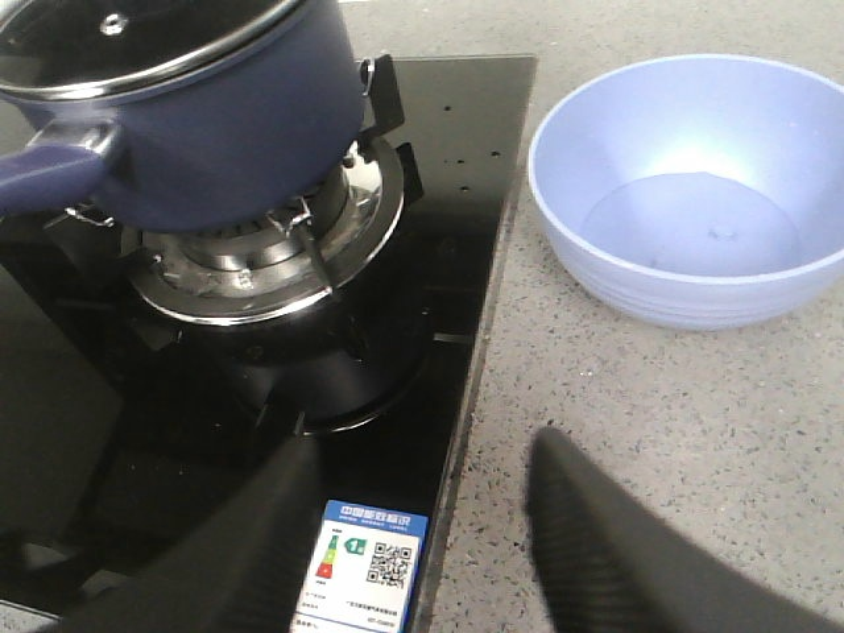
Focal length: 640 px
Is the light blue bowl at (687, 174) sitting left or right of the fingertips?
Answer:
right
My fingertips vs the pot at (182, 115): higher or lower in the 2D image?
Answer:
lower
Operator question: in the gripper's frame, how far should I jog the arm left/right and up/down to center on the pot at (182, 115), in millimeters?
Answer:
left: 98 mm / up: 49 mm
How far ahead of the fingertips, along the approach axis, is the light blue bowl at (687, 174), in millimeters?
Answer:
251 mm
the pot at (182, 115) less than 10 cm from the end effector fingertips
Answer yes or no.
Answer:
no
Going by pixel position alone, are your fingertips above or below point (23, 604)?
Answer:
above
